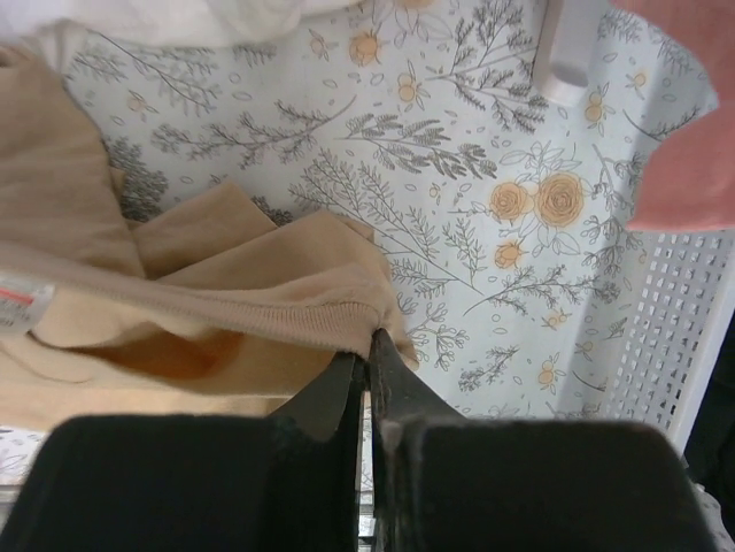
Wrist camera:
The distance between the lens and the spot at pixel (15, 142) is 237 mm.
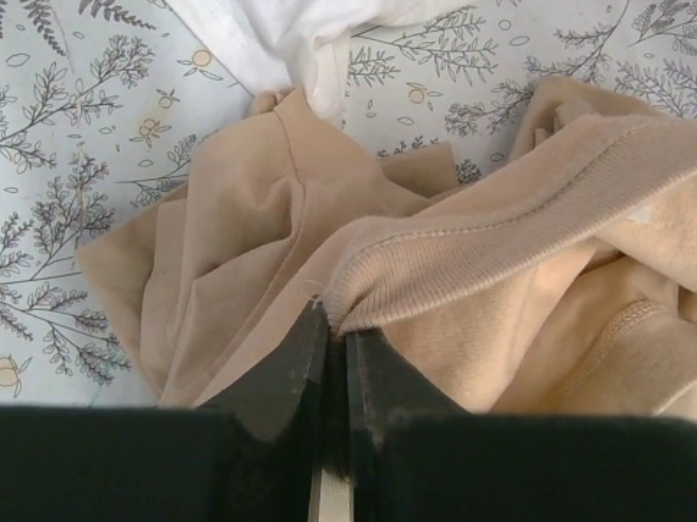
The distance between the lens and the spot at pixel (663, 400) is 178 mm.
